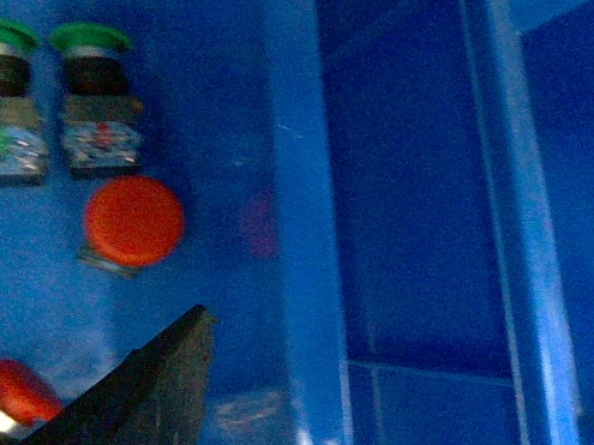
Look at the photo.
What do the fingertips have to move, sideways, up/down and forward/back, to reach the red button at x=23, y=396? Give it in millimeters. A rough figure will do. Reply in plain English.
Shift 158 millimeters left, 109 millimeters down and 66 millimeters forward.

